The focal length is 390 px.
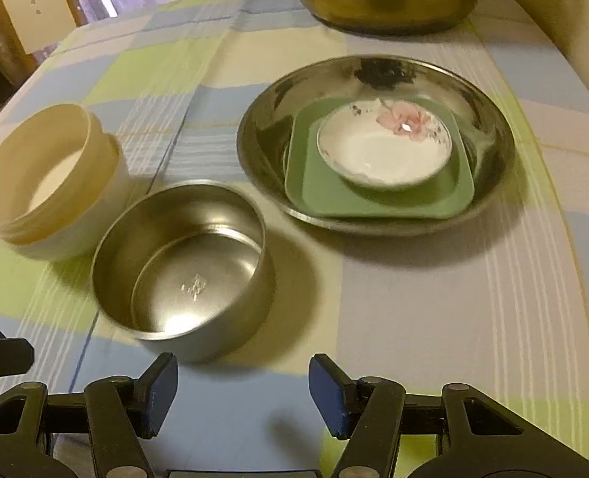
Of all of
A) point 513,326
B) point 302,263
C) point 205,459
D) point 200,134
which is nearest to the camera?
point 205,459

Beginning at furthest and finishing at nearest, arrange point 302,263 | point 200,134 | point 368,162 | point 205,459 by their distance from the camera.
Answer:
point 200,134, point 368,162, point 302,263, point 205,459

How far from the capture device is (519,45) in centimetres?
41.2

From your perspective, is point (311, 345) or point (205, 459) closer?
point (205, 459)

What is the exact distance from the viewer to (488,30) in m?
0.44

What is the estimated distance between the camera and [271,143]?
31.6cm

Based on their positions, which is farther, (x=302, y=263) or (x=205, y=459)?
(x=302, y=263)

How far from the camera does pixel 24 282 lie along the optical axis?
29.2 centimetres

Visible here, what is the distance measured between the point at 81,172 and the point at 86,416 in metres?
0.20

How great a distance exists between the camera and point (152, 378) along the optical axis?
101 mm

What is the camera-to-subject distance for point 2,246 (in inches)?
12.74

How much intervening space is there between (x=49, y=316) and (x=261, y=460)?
203mm

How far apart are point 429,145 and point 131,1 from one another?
1727 millimetres

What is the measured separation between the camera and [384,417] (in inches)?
3.01

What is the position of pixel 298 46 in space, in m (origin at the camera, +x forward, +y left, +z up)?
(0.450, -0.011, 0.238)

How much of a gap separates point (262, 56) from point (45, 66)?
1.521 ft

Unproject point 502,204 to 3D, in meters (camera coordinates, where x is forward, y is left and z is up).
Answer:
(0.272, -0.160, 0.028)

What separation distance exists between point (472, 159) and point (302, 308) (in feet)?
0.57

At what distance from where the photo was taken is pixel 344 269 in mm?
259

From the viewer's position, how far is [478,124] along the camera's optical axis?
11.29 inches

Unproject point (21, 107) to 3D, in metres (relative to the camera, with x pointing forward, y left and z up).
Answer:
(0.503, 0.430, 0.224)

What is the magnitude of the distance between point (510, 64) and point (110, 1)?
1717 millimetres

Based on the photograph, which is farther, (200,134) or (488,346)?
(200,134)
